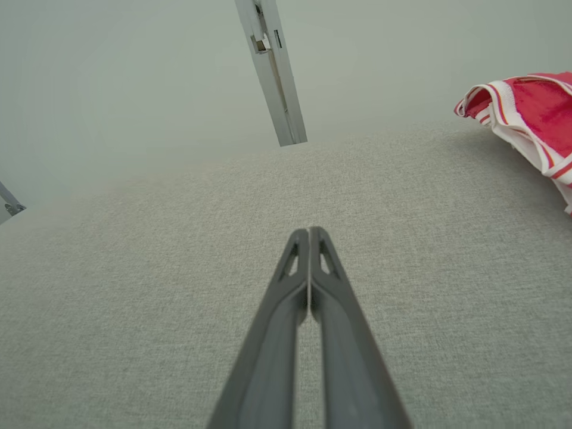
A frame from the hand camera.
In this picture, how far from the camera is pixel (241, 27)? Use inches.
24.5 inches

What's farther from the viewpoint: pixel (7, 67) or pixel (561, 319)?
pixel (7, 67)

Find the distance between pixel (275, 44) and the camera. Use inches.
24.9 inches

Pixel (445, 333) nearer to the lens than pixel (214, 81)?
yes

How far does the camera sit from pixel (541, 305)? Use inches.
6.4 inches

